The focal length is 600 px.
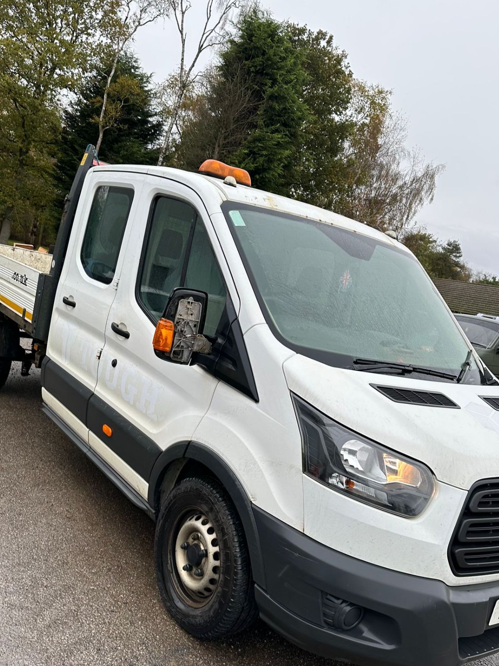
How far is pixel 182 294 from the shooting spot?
2702mm

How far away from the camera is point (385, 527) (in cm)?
221

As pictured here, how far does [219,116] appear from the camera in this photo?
2709 centimetres

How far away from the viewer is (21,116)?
2678 cm

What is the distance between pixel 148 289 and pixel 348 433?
1653 millimetres

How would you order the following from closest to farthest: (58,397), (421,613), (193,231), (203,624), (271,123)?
(421,613)
(203,624)
(193,231)
(58,397)
(271,123)

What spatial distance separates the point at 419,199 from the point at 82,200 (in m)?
38.1

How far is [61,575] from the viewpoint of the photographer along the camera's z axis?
320cm

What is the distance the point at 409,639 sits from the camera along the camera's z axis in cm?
220

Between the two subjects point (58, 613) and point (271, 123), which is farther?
point (271, 123)

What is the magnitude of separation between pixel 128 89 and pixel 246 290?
27.9 metres

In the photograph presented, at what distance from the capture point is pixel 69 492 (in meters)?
4.32

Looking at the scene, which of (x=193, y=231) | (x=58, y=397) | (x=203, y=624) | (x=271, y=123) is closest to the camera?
(x=203, y=624)

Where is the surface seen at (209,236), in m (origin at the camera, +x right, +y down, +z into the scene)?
(-0.21, -0.49, 3.08)

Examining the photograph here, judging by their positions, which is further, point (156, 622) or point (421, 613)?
point (156, 622)

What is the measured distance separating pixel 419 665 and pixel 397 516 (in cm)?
58

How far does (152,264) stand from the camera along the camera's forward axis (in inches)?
137

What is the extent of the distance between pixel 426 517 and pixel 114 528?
7.76 feet

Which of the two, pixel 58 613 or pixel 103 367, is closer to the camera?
pixel 58 613

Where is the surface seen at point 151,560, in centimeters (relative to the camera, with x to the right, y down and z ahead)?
(-60, 139, 359)

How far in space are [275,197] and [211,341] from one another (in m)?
1.16

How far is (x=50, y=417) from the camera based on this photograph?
4.50 m

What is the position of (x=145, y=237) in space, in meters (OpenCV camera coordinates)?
(-0.62, -0.57, 3.60)
